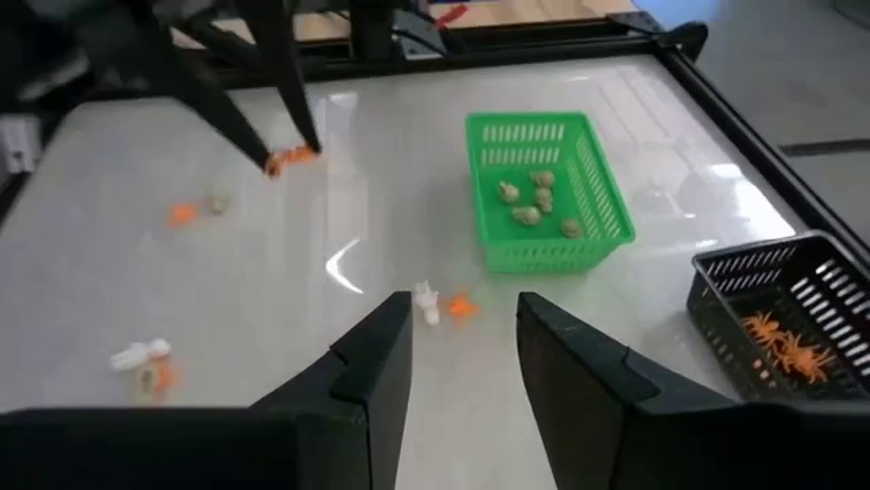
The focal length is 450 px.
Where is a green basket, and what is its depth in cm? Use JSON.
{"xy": [526, 142], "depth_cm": 41.8}
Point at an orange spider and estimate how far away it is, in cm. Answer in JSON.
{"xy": [763, 327], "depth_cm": 32.4}
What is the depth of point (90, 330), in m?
0.328
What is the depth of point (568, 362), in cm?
7.7
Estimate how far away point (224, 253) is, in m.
0.373
